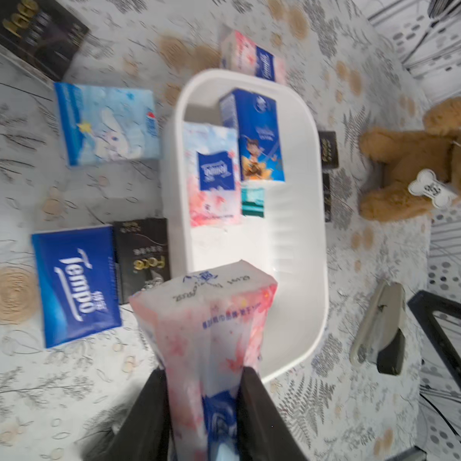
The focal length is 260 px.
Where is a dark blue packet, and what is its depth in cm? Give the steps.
Location: (75, 255)
Endpoints: (71, 230), (85, 335)
Apparent size = sqrt((85 - 71)**2 + (335 - 230)**2) = 106 px
Physical size ~ 7.0 cm
Depth = focal length * physical size / apparent size = 260 * 7.0 / 106 = 17.2 cm
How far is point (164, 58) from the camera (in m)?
0.25
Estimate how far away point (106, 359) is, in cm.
21.9
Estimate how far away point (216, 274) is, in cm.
10.1
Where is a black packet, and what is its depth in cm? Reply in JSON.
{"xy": [328, 138], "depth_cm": 34.6}
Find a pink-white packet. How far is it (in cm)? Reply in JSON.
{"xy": [200, 315], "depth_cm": 7.6}
